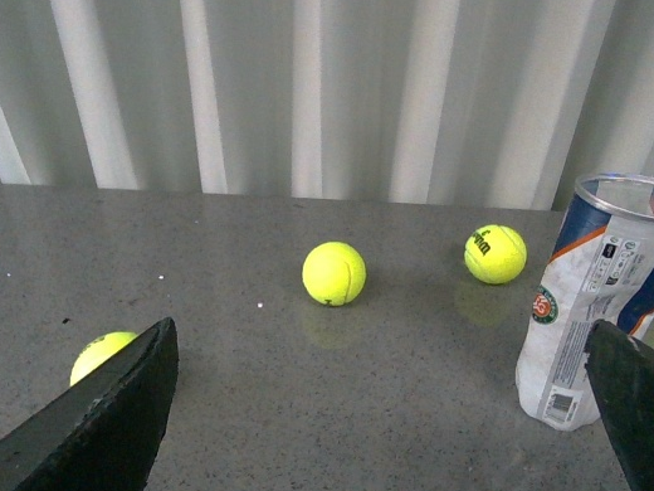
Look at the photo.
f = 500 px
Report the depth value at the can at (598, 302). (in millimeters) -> ~344 mm.
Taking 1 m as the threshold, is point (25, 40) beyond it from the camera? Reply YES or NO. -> NO.
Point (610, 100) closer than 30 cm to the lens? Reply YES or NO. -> NO.
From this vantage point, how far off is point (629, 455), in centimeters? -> ~8.8 cm.
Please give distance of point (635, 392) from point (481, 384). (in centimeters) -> ~38.9 cm.
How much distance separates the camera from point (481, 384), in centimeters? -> ~45.2 cm.
